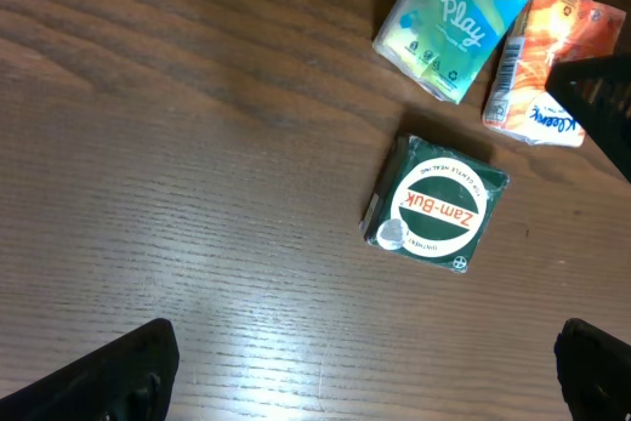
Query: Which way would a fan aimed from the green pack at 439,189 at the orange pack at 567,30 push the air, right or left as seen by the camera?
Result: Right.
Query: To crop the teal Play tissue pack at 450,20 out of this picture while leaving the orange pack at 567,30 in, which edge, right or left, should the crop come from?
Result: Left.
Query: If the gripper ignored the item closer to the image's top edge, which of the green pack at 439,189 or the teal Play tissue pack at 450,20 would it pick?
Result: The green pack.
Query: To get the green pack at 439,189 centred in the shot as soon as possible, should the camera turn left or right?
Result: Right.
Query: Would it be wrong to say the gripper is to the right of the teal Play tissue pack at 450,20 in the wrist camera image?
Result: Yes.
